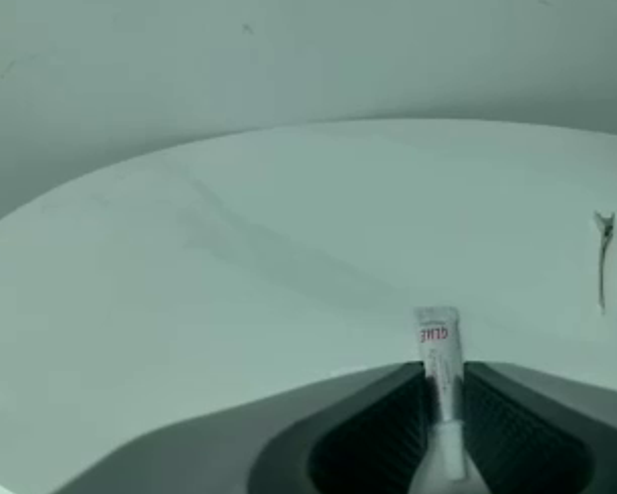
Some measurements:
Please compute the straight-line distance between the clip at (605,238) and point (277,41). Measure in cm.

About 37.8 cm.

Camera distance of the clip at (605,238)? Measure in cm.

It's 13.0 cm away.

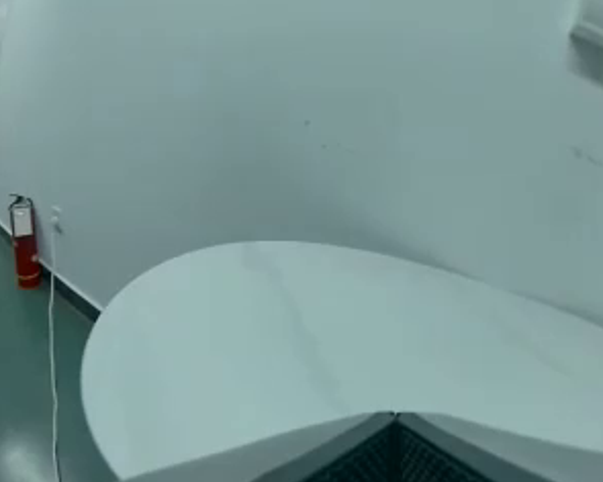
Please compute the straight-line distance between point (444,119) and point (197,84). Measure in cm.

About 62.8 cm.

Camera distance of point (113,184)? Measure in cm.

It's 104.5 cm away.

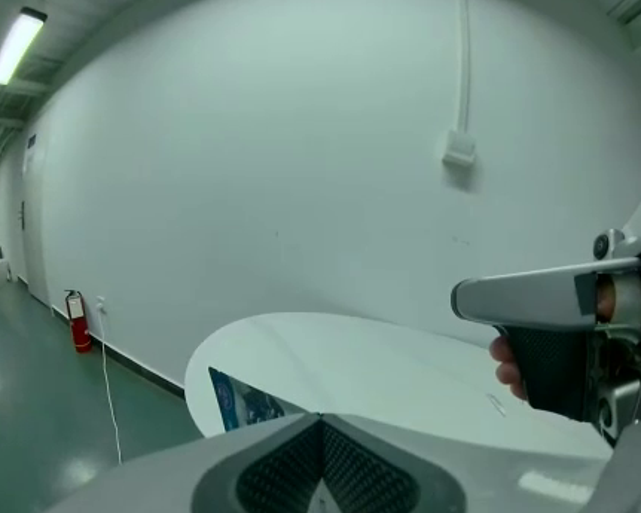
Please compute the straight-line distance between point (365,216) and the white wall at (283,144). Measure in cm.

About 35.1 cm.

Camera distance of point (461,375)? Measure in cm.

It's 42.9 cm away.

